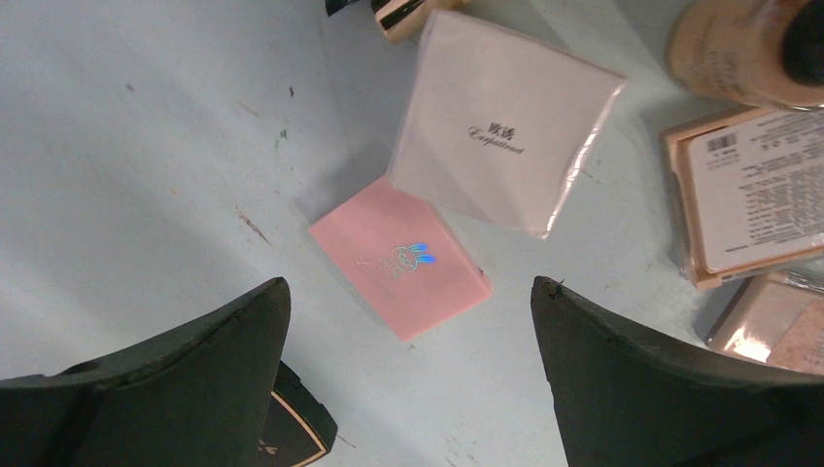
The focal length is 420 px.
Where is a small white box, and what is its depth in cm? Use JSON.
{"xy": [510, 102], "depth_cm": 12.2}
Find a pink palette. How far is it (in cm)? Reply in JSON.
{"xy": [385, 235], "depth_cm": 18.6}
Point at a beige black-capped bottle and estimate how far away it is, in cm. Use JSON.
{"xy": [745, 57], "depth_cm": 11.1}
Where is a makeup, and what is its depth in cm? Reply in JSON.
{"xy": [745, 153], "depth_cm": 15.3}
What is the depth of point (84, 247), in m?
0.219
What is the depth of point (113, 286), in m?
0.227
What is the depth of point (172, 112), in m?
0.183
